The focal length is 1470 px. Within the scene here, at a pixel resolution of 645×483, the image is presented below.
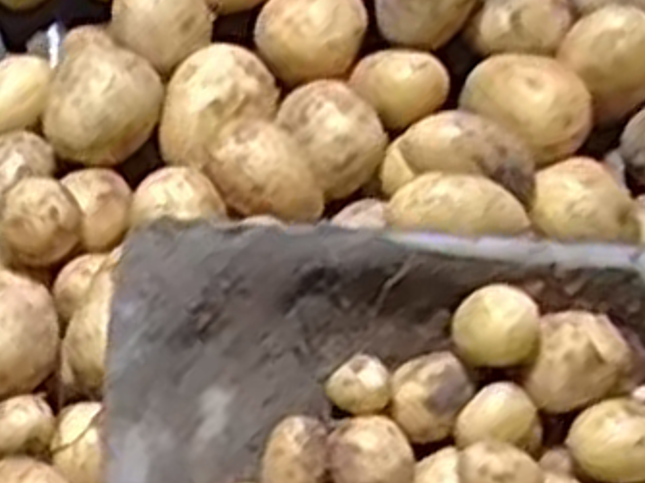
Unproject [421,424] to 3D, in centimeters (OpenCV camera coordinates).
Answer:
(3.1, 5.7, 46.2)

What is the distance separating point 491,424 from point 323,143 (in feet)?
0.569

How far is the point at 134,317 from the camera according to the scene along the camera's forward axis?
44.4 centimetres

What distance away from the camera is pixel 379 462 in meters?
0.446

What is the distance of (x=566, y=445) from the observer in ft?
1.531

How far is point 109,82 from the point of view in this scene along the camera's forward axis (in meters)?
0.576

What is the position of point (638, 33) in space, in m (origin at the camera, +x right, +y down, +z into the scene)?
(0.126, -0.083, 0.620)

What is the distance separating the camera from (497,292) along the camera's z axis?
450mm

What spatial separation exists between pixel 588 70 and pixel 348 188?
11.7 cm

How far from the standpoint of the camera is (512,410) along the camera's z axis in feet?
1.491

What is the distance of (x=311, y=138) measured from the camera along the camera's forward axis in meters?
0.593

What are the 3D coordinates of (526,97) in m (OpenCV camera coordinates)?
(0.081, -0.057, 0.610)

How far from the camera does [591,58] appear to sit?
631 mm

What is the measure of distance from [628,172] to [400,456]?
22.5cm

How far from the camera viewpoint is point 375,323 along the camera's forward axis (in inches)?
18.54
